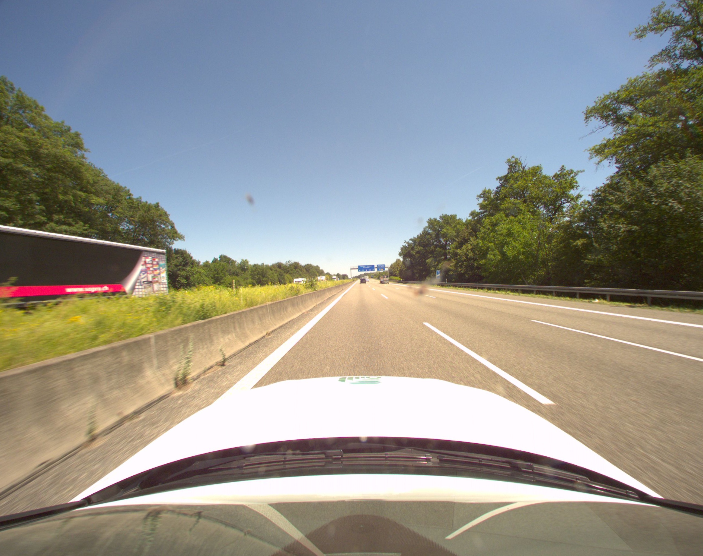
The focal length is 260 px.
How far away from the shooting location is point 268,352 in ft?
18.3

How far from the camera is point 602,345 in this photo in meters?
5.65

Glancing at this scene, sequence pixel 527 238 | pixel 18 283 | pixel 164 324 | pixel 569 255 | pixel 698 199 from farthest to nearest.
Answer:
pixel 527 238
pixel 569 255
pixel 698 199
pixel 18 283
pixel 164 324

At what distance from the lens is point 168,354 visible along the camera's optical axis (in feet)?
12.6

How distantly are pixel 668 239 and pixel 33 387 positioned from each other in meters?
22.6

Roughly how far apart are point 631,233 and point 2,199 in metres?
53.0

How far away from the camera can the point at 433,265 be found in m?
63.3

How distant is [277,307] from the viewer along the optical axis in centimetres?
902

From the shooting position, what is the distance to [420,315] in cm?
1074

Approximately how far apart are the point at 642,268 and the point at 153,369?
75.3 ft

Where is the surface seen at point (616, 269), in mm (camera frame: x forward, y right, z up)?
(18292, 18119, 474)

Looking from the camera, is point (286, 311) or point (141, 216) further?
point (141, 216)

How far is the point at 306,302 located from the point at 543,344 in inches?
410

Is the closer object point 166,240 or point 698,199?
point 698,199

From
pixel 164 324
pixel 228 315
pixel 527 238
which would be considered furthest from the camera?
pixel 527 238

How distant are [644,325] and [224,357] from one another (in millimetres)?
11263

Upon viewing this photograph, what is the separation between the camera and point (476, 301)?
1674 centimetres

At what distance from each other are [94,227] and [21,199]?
47.6 ft

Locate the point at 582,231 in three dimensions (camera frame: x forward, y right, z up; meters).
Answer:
(22.48, 19.35, 3.82)

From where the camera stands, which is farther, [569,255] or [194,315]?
[569,255]

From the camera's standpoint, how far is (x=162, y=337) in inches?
148

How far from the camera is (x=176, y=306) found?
15.4 feet

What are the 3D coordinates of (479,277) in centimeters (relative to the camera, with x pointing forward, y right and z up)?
(4435, 2075, -10)
